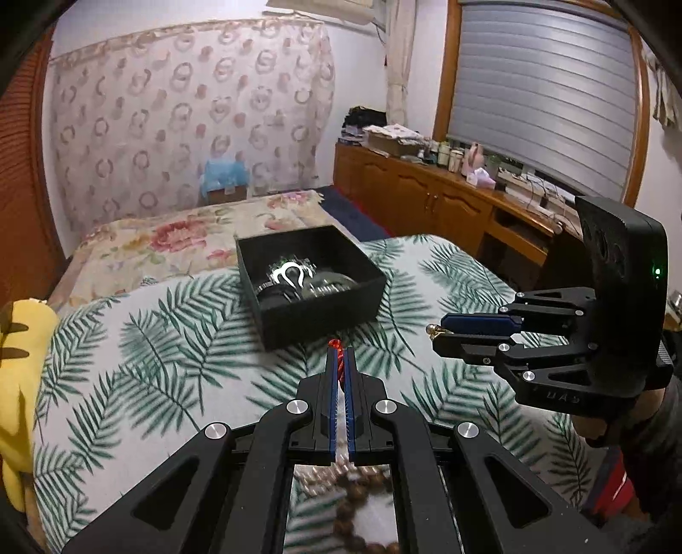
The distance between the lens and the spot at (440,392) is 22 centimetres.
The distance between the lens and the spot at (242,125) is 162 centimetres.
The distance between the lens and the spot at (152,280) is 64 centimetres.
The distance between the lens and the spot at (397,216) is 172 centimetres.
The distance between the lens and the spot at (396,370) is 24 centimetres.
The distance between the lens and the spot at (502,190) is 135 centimetres.
